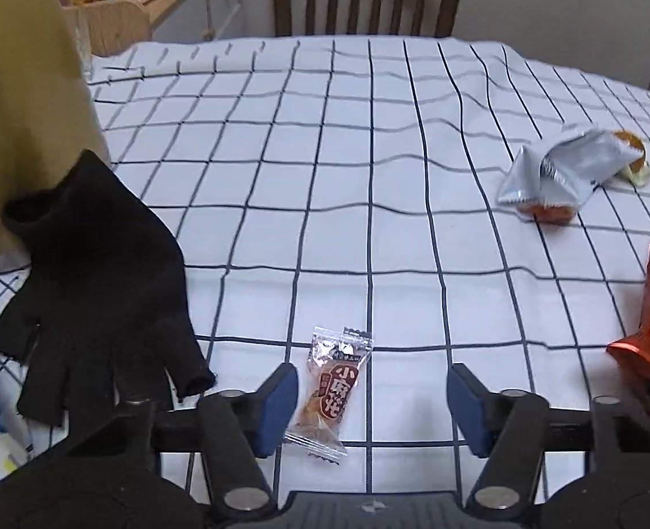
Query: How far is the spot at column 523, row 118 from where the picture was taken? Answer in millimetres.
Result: Maybe 338 millimetres.
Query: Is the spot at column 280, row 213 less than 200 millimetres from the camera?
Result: No.
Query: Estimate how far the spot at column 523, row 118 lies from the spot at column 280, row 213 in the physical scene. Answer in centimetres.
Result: roughly 24.0 centimetres
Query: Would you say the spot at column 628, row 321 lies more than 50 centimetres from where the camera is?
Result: No.
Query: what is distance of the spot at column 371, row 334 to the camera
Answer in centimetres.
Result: Roughly 20.3 centimetres from the viewpoint.
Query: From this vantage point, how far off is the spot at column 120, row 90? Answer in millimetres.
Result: 365 millimetres from the camera.
